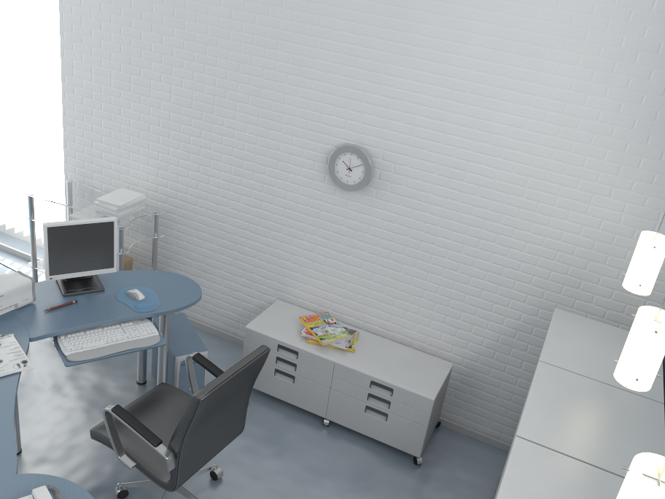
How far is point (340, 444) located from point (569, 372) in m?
1.58

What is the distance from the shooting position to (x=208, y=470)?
3.45 meters

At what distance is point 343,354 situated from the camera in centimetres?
387

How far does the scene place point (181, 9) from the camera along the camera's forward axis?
13.1 feet

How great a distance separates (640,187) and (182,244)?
2975mm

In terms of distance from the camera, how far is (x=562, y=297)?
3569 millimetres

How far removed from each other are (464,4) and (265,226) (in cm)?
185

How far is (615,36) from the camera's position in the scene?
3037mm

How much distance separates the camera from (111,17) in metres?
4.23

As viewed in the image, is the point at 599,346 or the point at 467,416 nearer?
the point at 599,346

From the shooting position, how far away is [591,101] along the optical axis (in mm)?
3175

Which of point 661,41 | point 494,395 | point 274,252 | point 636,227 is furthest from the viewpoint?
point 274,252

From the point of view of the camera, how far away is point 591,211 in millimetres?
3349

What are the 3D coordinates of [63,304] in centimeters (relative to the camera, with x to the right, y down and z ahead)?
(-141, 29, 342)

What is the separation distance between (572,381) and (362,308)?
5.41 feet

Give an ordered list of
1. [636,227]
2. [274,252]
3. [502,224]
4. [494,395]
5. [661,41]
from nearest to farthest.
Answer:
[661,41], [636,227], [502,224], [494,395], [274,252]

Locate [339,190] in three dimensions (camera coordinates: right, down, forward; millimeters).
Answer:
(42, -358, 3939)

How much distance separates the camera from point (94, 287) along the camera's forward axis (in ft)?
11.8

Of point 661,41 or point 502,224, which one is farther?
point 502,224

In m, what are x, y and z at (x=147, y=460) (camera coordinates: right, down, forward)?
(-0.85, 0.97, 3.00)

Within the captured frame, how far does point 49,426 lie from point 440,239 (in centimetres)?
246

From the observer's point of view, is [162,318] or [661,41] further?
[162,318]

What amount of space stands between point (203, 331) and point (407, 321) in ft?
5.19
